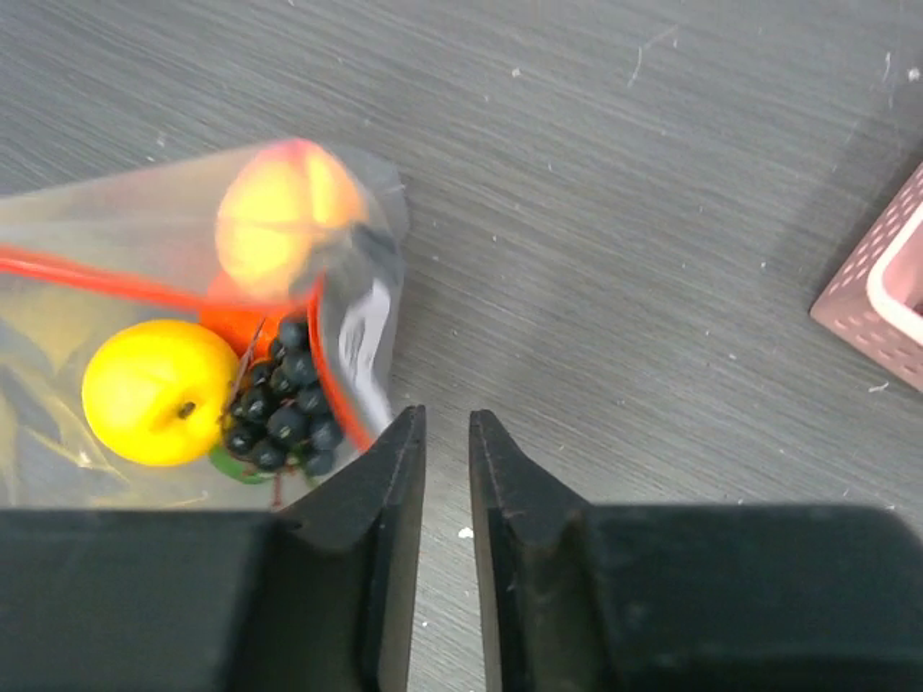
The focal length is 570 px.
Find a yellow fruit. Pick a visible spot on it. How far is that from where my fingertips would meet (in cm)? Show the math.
Where the fingertips would meet: at (445, 420), depth: about 14.9 cm
Yellow fruit: at (159, 381), depth: about 28.8 cm
Ahead = object depth - fingertip depth = 28.8 - 14.9 = 13.9 cm
Right of the fingertips: about -14.8 cm
Down from the fingertips: about -0.3 cm
Distance = sqrt(ahead^2 + right^2 + down^2) = sqrt(13.9^2 + (-14.8)^2 + (-0.3)^2) = 20.3 cm
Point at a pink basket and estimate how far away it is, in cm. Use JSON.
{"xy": [870, 306], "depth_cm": 28.9}
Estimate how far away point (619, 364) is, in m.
0.368
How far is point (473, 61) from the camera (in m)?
0.409
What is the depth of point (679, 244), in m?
0.374
